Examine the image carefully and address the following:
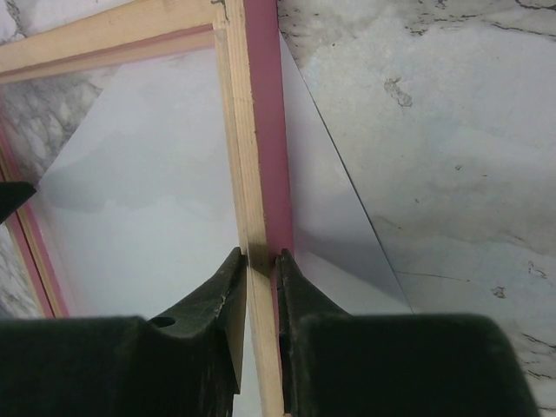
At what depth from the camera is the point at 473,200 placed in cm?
11.2

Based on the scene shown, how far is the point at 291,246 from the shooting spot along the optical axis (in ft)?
0.52

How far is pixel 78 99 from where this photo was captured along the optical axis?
22.6 cm

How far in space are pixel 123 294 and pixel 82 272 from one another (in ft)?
0.22

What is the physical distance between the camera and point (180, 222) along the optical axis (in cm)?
20.7

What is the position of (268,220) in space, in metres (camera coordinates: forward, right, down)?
(0.143, -0.005, 0.004)

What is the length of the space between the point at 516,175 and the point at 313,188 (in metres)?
0.07

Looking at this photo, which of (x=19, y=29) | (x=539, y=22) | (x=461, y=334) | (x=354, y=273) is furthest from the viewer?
(x=19, y=29)

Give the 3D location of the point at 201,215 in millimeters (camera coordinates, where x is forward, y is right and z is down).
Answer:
(193, -45, 3)

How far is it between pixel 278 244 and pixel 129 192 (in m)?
0.13

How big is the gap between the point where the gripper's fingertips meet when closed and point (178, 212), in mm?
80

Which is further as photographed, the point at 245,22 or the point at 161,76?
the point at 161,76

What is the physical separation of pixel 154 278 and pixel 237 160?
0.494ft

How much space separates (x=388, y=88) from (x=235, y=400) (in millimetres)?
107

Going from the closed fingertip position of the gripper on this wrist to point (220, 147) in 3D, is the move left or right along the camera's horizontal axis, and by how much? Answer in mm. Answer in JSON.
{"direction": "left", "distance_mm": 24}

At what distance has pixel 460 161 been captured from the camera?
0.11m

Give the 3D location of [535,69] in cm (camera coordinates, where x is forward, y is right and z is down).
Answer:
(9.2, 7.0, -3.9)

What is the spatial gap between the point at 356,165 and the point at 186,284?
0.487 feet

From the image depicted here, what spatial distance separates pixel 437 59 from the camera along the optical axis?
0.342 feet

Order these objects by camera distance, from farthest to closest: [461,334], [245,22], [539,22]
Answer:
[245,22]
[539,22]
[461,334]

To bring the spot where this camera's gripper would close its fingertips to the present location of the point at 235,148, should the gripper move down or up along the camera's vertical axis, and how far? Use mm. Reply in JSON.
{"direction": "up", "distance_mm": 45}

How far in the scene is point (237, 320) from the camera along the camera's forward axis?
0.10m

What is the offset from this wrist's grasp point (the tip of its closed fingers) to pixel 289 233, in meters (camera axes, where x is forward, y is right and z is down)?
(0.007, 0.010, -0.009)

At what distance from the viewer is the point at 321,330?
0.04 metres

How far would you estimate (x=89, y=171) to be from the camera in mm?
250

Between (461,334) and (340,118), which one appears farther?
(340,118)

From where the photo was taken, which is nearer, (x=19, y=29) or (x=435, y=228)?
(x=435, y=228)
